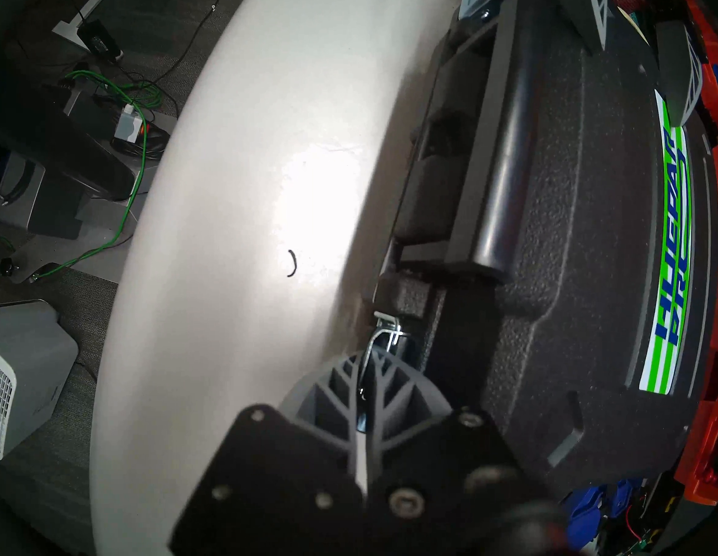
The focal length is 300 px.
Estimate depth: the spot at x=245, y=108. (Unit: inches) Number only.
6.3
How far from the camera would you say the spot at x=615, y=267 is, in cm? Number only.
9.3
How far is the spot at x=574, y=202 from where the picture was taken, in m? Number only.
0.087
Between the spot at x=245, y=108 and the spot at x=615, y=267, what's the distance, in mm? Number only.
194
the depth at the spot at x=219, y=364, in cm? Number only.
15.7
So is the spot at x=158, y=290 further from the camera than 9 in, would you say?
no
